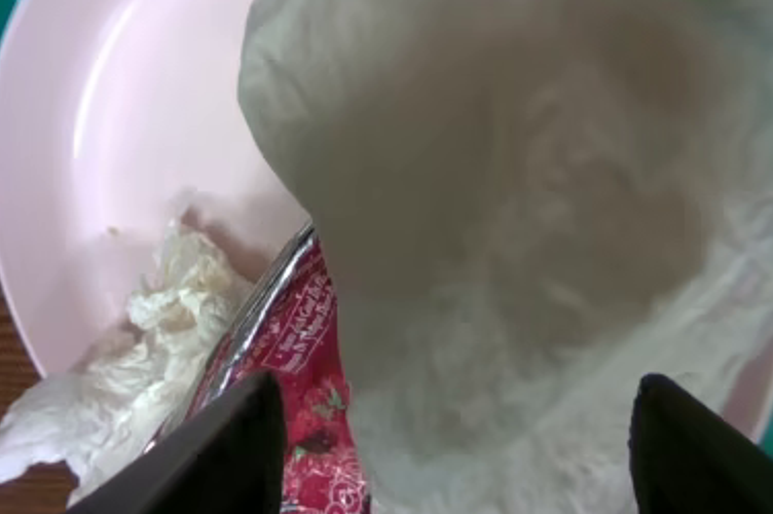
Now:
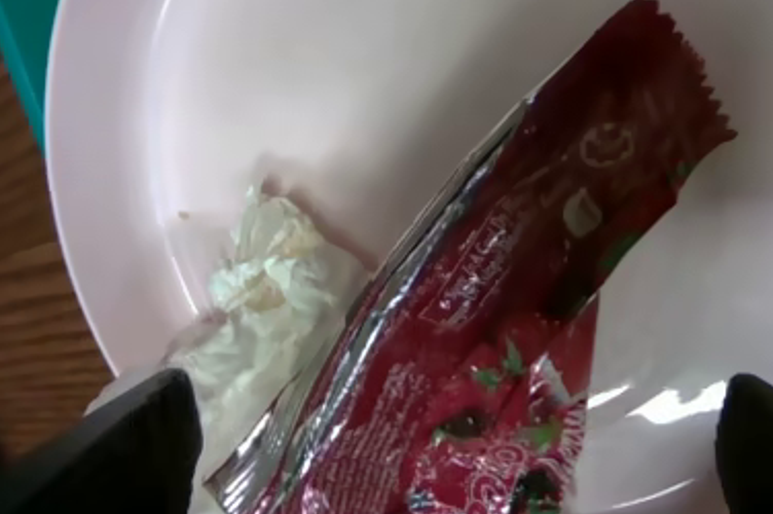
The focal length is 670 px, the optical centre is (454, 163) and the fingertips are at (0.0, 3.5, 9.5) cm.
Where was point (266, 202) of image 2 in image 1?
[185, 235]
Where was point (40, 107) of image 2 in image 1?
out of view
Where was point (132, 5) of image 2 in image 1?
[71, 49]
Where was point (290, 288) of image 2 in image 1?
[199, 319]
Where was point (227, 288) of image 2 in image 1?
[143, 312]
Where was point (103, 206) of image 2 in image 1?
[36, 221]
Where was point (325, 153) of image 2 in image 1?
[242, 194]
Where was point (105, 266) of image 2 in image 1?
[36, 273]
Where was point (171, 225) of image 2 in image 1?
[100, 238]
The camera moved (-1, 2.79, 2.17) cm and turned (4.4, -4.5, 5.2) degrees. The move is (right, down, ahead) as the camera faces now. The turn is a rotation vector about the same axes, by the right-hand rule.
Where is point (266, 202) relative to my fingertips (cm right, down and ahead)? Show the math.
Match in image 1: (185, 235)
Lens distortion: small
With the camera's turn undone = (185, 235) rotated by (-4.4, 4.5, -5.2) degrees = (251, 306)
Disparity in y = 306 - 202 = 104 px
Pixels from centre = 306 - 163 = 143 px
Depth = (focal length · move down - pixels from centre · move ahead) / disparity = (670 · 2.79 - 143 · 2.17) / 104 = (1869.3 - 310.31) / 104 = 1558.99 / 104 = 15.0 cm
Right of the camera = (x - centre x) · depth / focal length = (266 - 454) · 15.0 / 670 = -4.2 cm
Down from the camera = (y - centre y) · depth / focal length = (202 - 163) · 15.0 / 670 = 0.9 cm
From the fingertips = (right, down, depth) - fingertips = (-4.2, 0.9, 15.0) - (0.0, 3.5, 9.5) = (-4.2, -2.6, 5.5) cm
Would closing now pinch that exact spot? no
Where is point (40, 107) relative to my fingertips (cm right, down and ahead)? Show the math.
Match in image 1: out of view, so can't triangulate
Depth ≈ 16.0 cm
Right of the camera = (x - centre x) · depth / focal length = (40 - 454) · 16.0 / 670 = -9.9 cm
Down from the camera = (y - centre y) · depth / focal length = (107 - 163) · 16.0 / 670 = -1.3 cm
From the fingertips = (right, down, depth) - fingertips = (-9.9, -1.3, 16.0) - (0.0, 3.5, 9.5) = (-9.9, -4.8, 6.5) cm
Would closing now pinch that exact spot? no
